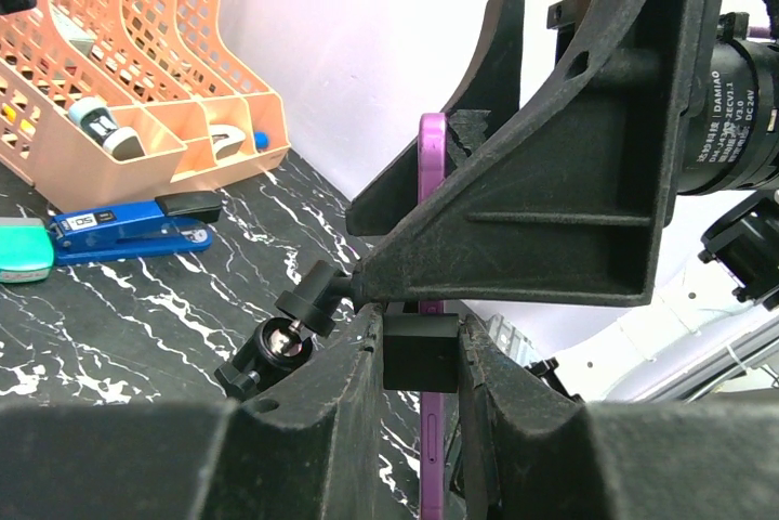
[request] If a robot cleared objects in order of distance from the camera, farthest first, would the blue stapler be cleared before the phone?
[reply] Yes
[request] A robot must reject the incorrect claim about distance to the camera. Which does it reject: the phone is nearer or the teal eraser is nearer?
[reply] The teal eraser is nearer
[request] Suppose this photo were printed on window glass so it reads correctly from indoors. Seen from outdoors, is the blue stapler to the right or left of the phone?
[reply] Right
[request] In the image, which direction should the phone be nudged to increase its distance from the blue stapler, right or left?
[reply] Right
